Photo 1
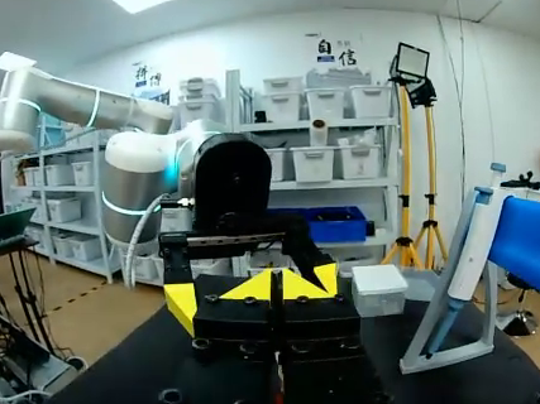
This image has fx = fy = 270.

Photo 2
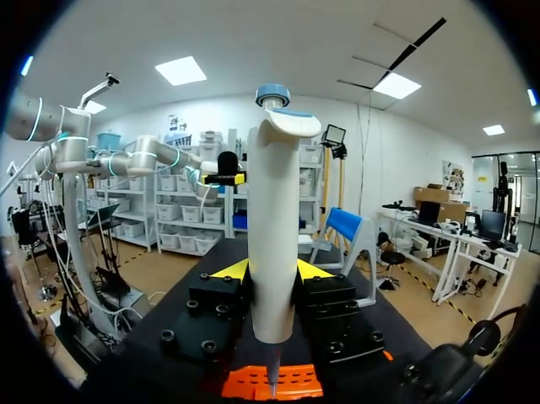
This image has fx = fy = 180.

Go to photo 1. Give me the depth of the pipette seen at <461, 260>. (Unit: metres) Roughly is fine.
0.21
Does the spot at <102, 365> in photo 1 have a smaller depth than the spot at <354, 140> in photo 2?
Yes.
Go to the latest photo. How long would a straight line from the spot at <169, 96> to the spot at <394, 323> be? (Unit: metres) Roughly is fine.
3.67
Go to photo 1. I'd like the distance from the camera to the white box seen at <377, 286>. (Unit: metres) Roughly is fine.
0.48
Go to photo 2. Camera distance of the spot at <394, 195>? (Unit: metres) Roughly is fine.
2.73
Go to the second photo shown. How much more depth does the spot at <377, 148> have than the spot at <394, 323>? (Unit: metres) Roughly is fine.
2.39
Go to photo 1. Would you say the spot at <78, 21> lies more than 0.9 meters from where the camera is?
Yes.
